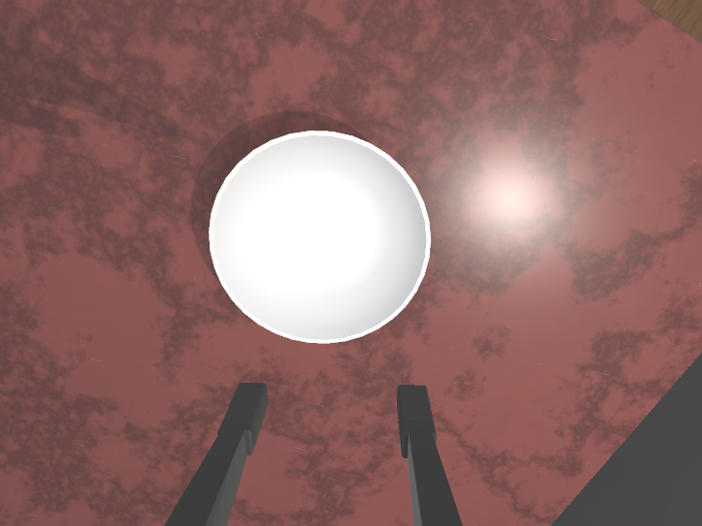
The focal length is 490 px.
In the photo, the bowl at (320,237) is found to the left of the gripper.
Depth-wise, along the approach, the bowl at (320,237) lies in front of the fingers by 228 millimeters.
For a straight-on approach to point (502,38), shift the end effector 101 millimeters to the right and 124 millimeters up.
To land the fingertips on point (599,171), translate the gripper 181 millimeters to the right, 34 millimeters up and 237 millimeters forward.
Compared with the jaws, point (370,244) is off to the right.
